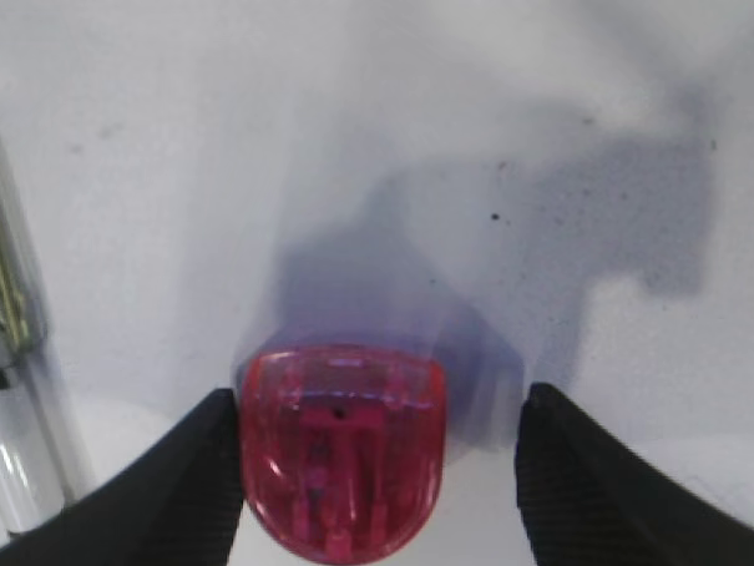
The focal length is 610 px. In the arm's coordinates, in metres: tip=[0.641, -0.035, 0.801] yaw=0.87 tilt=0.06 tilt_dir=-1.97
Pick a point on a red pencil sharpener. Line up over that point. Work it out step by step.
Red pencil sharpener: pixel (343, 455)
Where the gripper would land: (375, 403)
Gap right in the picture ≈ -0.005 m
Gap up in the picture ≈ 0.000 m
Picture right, in the arm's axes = (cos(yaw), sin(yaw)) = (cos(0.87), sin(0.87)) = (0.645, 0.764)
Picture up, in the arm's axes = (-sin(yaw), cos(yaw)) = (-0.764, 0.645)
Move = gap right × picture right + gap up × picture up = -0.005 × (0.645, 0.764) + 0.000 × (-0.764, 0.645) = (-0.003, -0.004) m
Goal = tip + move = (0.641, -0.035) + (-0.003, -0.004) = (0.638, -0.039) m
Length of the move = √((-0.003)² + (-0.004)²) = 0.005 m
Already lined up (within 0.02 m)? 0.005 < 0.02, so yes
